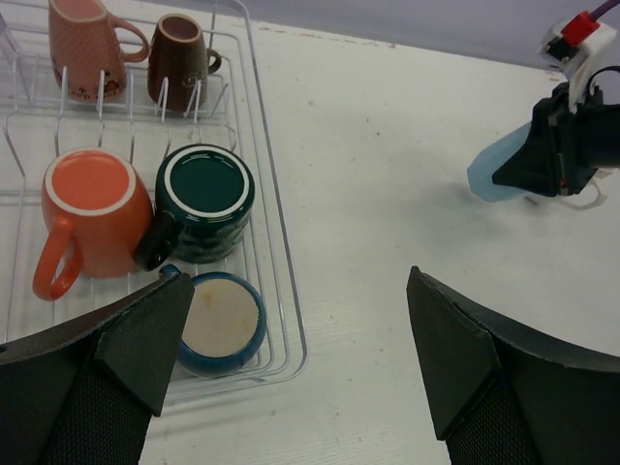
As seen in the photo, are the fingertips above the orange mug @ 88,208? No.
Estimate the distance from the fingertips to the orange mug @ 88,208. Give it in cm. 18.5 cm.
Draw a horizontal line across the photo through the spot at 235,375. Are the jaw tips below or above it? Above.
